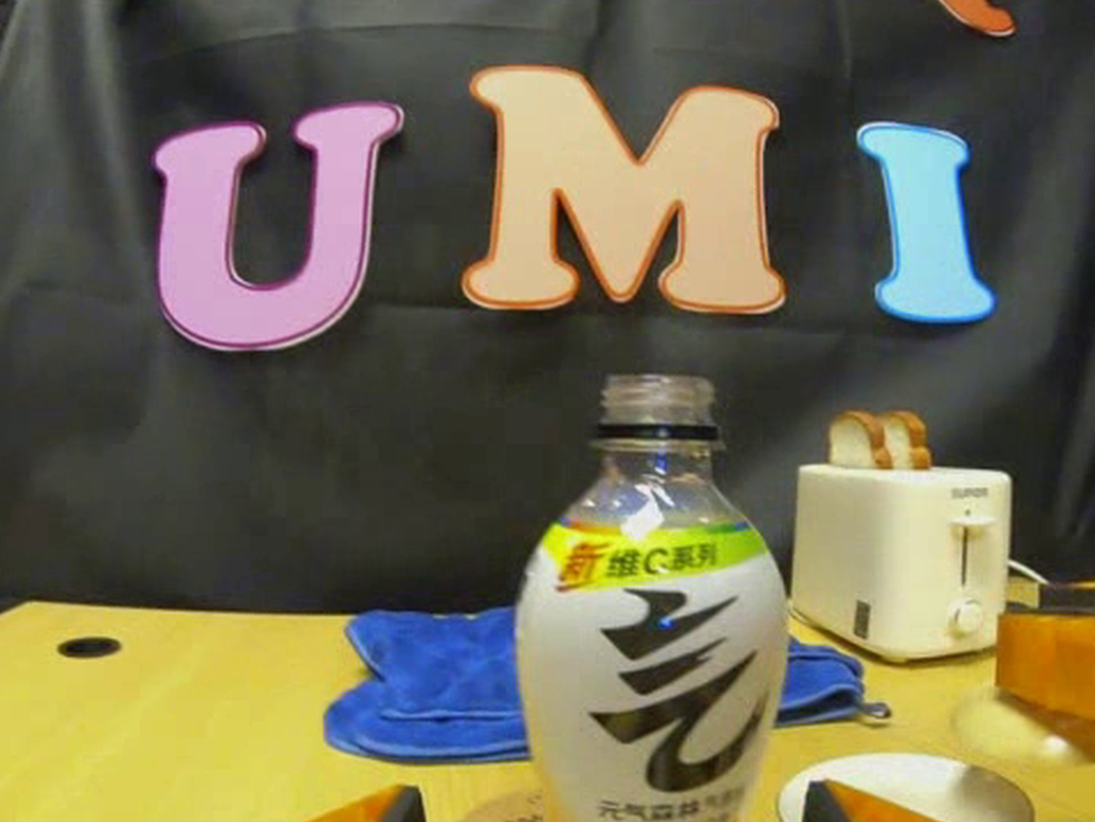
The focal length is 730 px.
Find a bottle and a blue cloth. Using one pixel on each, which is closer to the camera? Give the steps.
Bottle: pixel (651, 607), depth ≈ 12.7 cm
Blue cloth: pixel (438, 710), depth ≈ 35.1 cm
Depths: 12.7 < 35.1
Answer: bottle
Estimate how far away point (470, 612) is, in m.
0.700
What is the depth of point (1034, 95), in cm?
83.3
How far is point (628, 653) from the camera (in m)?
0.127
